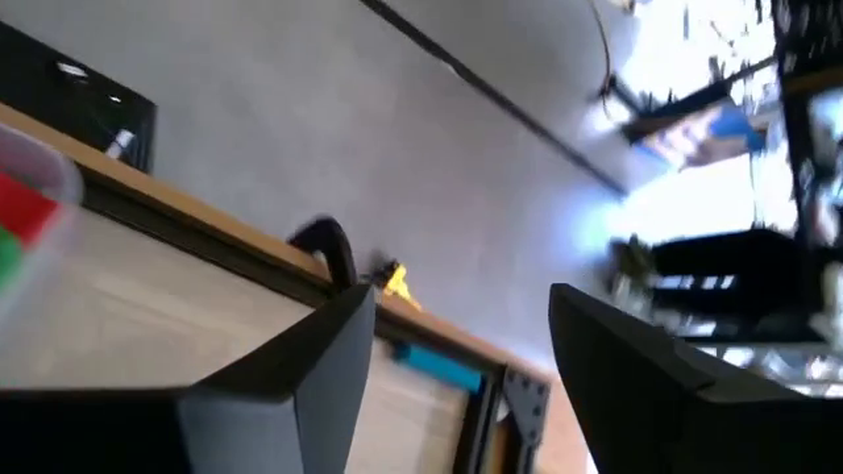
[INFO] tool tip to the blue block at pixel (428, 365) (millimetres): 263
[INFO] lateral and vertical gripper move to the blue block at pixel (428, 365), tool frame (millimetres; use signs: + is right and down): [-3, 169]
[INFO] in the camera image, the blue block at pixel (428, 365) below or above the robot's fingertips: below
